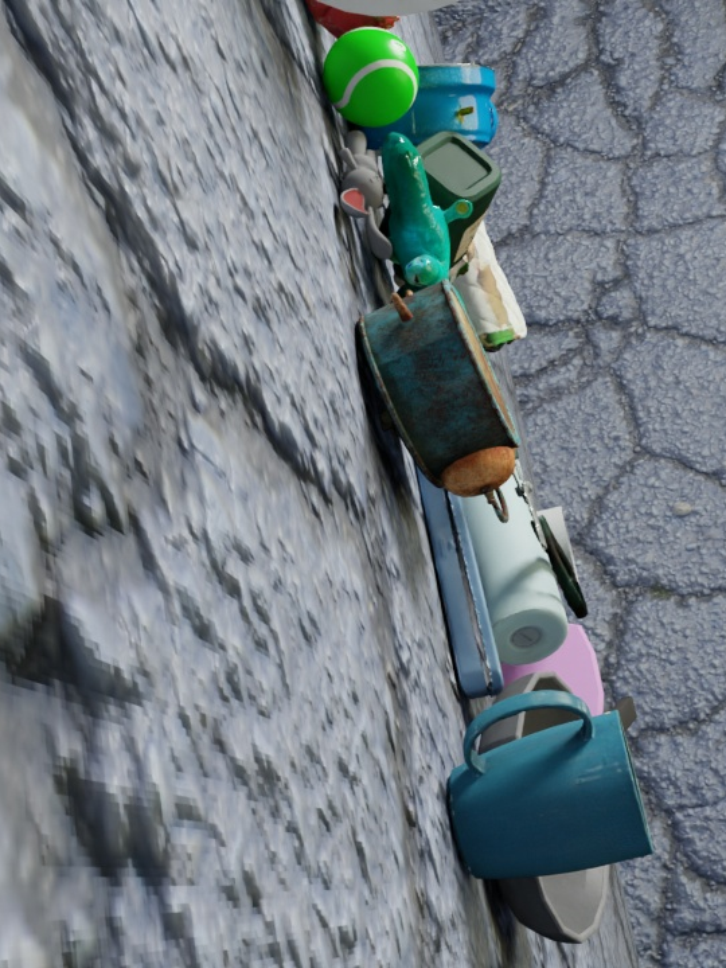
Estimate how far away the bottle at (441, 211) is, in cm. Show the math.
Edge pixels: (438, 134), (438, 283)
True size parallel to the image plane ≈ 11.3 cm
Apparent size = 283 - 134 = 149 px
Focal length ≈ 1230 px
Depth = focal length · true size / apparent size = 1230 · 11.3 / 149 = 93.3 cm
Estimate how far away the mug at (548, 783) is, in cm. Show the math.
Edge pixels: (446, 783), (639, 785)
True size parallel to the image plane ≈ 10.9 cm
Apparent size = √((639 - 446)² + (785 - 783)²) = 193 px
Depth = focal length · true size / apparent size = 1230 · 10.9 / 193 = 69.5 cm
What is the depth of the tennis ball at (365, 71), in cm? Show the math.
Edge pixels: (369, 27), (369, 127)
True size parallel to the image plane ≈ 6.9 cm
Apparent size = 127 - 27 = 100 px
Depth = focal length · true size / apparent size = 1230 · 6.9 / 100 = 84.9 cm
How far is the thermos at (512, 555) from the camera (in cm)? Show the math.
Edge pixels: (503, 485), (551, 654)
True size parallel to the image plane ≈ 14.0 cm
Apparent size = √((551 - 503)² + (654 - 485)²) = 176 px
Depth = focal length · true size / apparent size = 1230 · 14.0 / 176 = 97.8 cm
